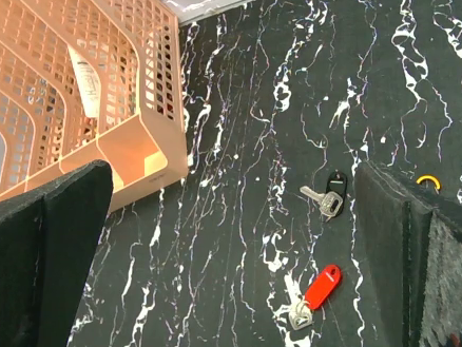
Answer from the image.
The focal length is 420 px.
Q: To back the gripper away from the red-headed key near (321, 286) along the image's horizontal axis, should it move left or right?
A: left
Q: Relative to the silver key near (323, 200), is the gripper positioned on the left or the right in this image?
A: left
Q: i'm wondering: would 2.1 cm forward leave the fingertips short of the red-headed key near (321, 286)?
A: yes
